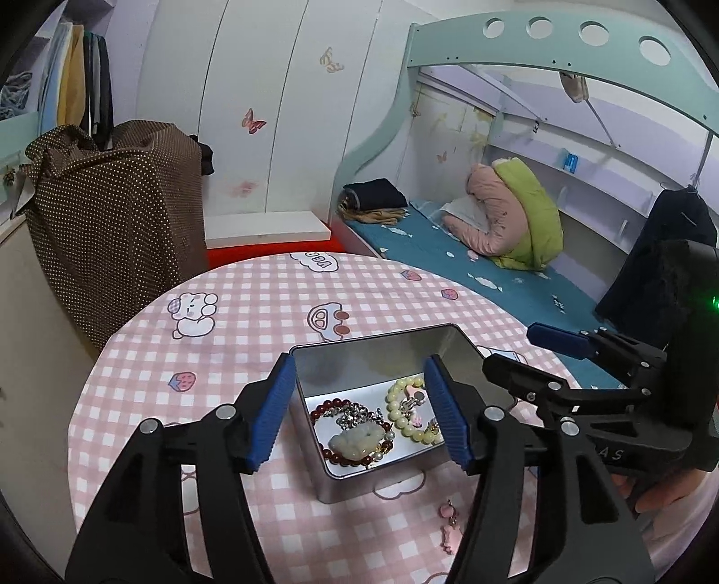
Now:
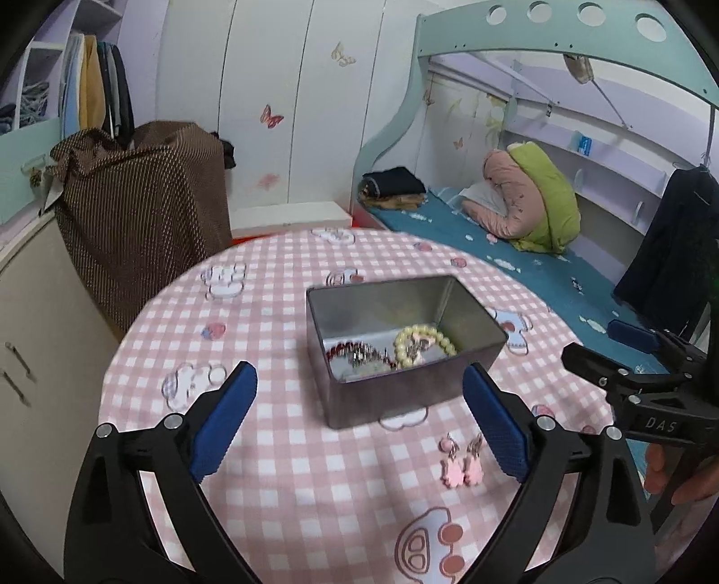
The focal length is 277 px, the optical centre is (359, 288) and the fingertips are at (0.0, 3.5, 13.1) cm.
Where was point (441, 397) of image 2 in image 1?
[439, 460]
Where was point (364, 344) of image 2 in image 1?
[354, 404]
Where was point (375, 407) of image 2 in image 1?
[369, 478]
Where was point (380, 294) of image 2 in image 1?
[375, 349]
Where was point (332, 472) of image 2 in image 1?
[327, 548]
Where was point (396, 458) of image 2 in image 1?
[394, 528]
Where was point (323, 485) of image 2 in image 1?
[319, 562]
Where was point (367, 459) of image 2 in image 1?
[363, 532]
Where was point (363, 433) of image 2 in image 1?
[357, 505]
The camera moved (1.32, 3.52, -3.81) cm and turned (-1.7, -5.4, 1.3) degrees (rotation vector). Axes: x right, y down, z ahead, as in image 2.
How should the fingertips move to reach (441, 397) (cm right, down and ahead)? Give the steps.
Match in image 1: (439, 460)
Lens distortion: too large to triangulate
Estimated depth ≈ 20.8 cm
Right of the camera ≈ 6.7 cm
Down from the camera ≈ 8.9 cm
Offset = (right, down, depth) - fingertips = (6.7, 8.9, 20.8) - (0.0, 3.5, 13.1) = (6.7, 5.4, 7.7) cm
Would closing now pinch that exact spot? no
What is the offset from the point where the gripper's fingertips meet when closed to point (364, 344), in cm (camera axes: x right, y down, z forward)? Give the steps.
Match in image 1: (354, 404)
Lens distortion: too large to triangulate
Estimated depth ≈ 25.5 cm
Right of the camera ≈ 0.5 cm
Down from the camera ≈ 5.3 cm
Offset = (right, down, depth) - fingertips = (0.5, 5.3, 25.5) - (0.0, 3.5, 13.1) = (0.5, 1.8, 12.4) cm
Would closing now pinch that exact spot? no
